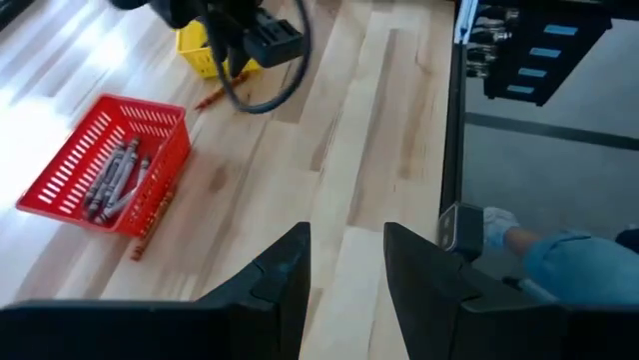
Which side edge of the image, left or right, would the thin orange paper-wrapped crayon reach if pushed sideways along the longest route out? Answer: right
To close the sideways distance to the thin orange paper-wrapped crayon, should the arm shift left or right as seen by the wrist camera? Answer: left
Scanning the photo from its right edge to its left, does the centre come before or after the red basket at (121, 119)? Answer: before
